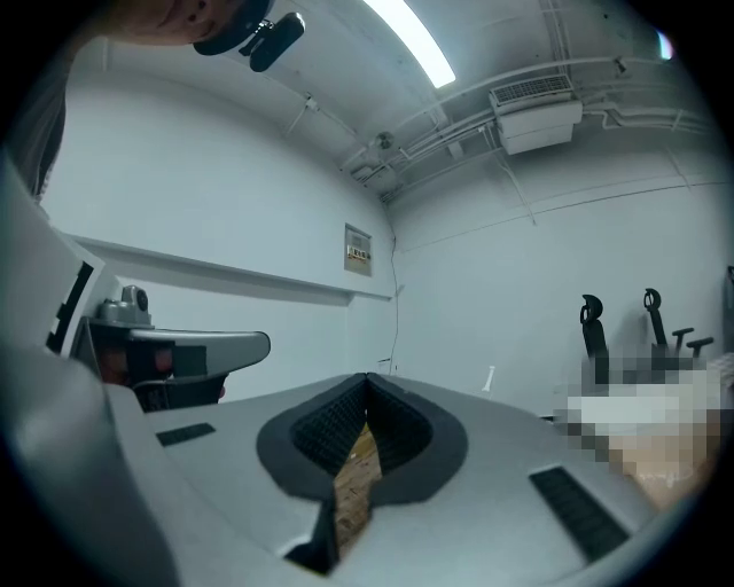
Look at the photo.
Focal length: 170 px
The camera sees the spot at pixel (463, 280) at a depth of 5 feet.
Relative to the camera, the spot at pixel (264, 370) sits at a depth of 3 feet.
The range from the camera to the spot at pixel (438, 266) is 6 feet.
